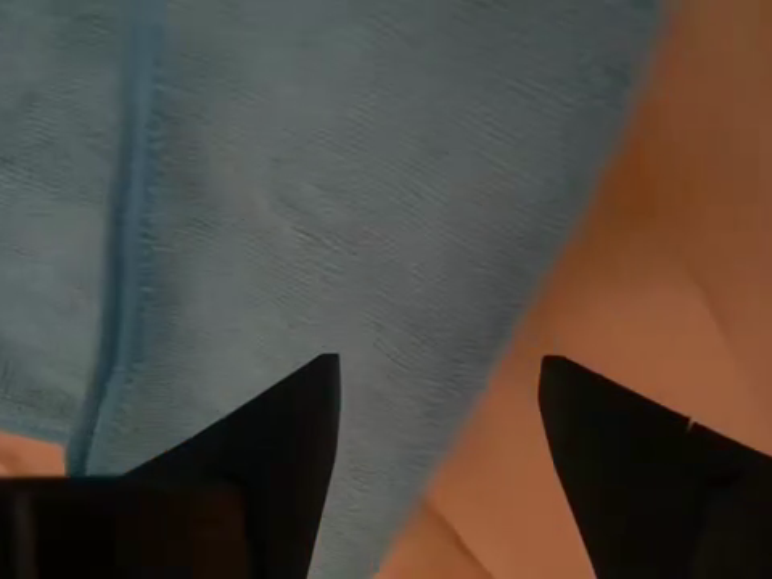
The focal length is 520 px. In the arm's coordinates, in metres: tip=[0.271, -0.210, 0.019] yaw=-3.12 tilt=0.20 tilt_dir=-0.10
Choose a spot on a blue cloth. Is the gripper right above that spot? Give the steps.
Blue cloth: pixel (222, 187)
Going straight down, the gripper lands at: (461, 344)
Gap right in the image ≈ -0.057 m
Gap up in the image ≈ 0.037 m
Image right, in the arm's axes = (cos(yaw), sin(yaw)) = (cos(-3.12), sin(-3.12)) = (-1.000, -0.022)
Image up, in the arm's axes = (-sin(yaw), cos(yaw)) = (0.022, -1.000)
Move = gap right × image right + gap up × image up = -0.057 × (-1.000, -0.022) + 0.037 × (0.022, -1.000) = (0.058, -0.036) m
Goal = tip + move = (0.271, -0.210) + (0.058, -0.036) = (0.329, -0.246) m
Length of the move = √(0.058² + (-0.036)²) = 0.068 m
Lined up (within 0.02 m)? 0.068 ≥ 0.02, so no
